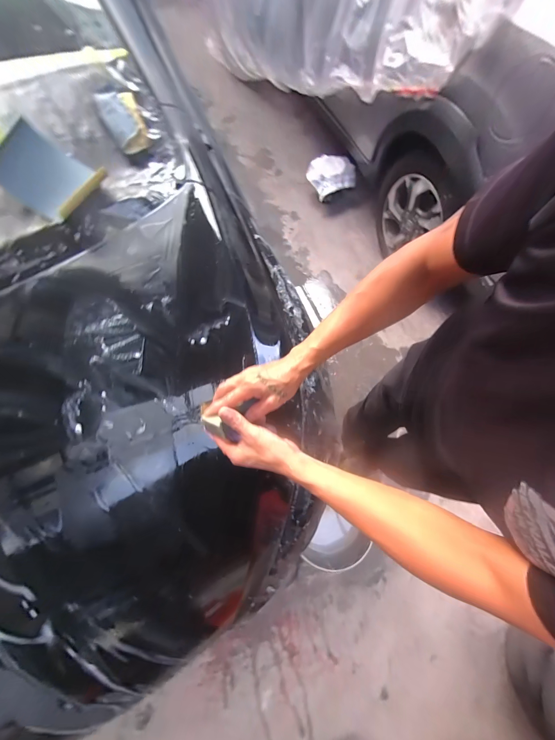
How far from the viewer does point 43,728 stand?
1.535 ft

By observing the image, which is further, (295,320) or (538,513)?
(295,320)

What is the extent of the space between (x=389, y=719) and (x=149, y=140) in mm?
2149

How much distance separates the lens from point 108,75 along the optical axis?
0.597 metres

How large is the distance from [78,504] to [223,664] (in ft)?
3.941

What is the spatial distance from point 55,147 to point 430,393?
2.838 feet

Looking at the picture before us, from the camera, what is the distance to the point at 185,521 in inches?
20.21

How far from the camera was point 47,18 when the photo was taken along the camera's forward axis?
56.3 centimetres

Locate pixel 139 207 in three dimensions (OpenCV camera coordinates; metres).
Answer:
(-0.307, -0.361, 0.596)

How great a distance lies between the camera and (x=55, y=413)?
19.42 inches

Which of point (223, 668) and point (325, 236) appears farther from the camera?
point (325, 236)

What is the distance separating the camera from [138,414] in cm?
51.2

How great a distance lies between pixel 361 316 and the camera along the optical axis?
398 millimetres

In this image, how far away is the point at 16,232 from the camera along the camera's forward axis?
21.56 inches

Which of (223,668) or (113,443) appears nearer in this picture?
(113,443)

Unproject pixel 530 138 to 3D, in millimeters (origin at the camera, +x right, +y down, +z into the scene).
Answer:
(780, -714, 826)

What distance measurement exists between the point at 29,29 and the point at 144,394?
800mm

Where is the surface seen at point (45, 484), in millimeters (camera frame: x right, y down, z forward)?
(-411, 202, 474)

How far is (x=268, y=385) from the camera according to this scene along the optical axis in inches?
16.21

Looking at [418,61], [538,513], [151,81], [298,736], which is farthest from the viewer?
[298,736]

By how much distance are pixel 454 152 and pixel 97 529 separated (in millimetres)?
1526

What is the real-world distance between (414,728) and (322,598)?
2.009 feet

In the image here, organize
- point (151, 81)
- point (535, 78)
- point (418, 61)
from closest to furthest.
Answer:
point (151, 81) → point (535, 78) → point (418, 61)
